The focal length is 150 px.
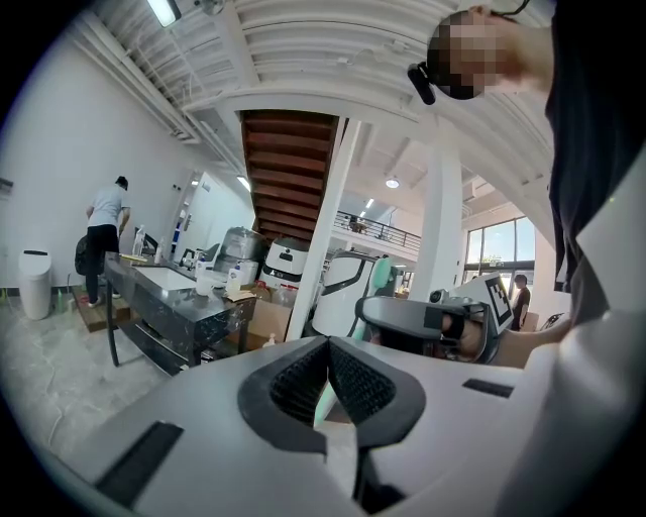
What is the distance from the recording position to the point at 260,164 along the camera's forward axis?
6.500 ft

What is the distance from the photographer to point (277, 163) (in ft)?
6.203

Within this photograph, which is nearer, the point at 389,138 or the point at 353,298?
the point at 353,298

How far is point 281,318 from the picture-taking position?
1.116m

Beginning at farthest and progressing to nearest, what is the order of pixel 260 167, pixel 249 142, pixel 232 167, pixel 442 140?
pixel 232 167, pixel 260 167, pixel 249 142, pixel 442 140

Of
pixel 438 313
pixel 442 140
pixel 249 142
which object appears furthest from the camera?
pixel 249 142

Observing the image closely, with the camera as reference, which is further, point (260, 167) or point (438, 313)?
point (260, 167)

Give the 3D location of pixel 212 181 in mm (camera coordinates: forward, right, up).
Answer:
(2663, -2469, 1724)

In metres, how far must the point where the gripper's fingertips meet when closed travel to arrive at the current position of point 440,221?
1.203

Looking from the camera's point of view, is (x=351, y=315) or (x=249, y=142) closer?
(x=351, y=315)

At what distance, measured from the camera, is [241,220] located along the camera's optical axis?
435.0cm

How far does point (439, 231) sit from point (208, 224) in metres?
4.095

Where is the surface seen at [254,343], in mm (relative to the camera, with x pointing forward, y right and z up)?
(1065, -565, -671)

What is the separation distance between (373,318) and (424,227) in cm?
130.5

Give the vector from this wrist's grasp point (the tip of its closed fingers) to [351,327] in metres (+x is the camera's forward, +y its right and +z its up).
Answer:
(1.219, 0.233, -0.572)

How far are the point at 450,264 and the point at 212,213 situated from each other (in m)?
4.242

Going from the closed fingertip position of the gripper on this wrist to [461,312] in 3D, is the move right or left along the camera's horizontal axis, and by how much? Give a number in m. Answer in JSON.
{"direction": "right", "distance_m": 0.127}

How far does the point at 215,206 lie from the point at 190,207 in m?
0.793

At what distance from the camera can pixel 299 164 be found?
1881mm

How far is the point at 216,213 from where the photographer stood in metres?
3.144

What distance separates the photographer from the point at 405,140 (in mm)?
3675

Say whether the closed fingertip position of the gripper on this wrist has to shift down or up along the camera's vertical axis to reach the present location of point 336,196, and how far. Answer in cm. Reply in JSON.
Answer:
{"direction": "up", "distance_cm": 56.2}

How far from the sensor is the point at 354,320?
1.329 metres

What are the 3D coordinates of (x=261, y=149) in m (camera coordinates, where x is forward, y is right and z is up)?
(1.857, -0.934, 1.619)

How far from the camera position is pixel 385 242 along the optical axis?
245.98 inches

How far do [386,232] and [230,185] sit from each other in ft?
20.338

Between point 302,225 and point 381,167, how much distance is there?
15.028ft
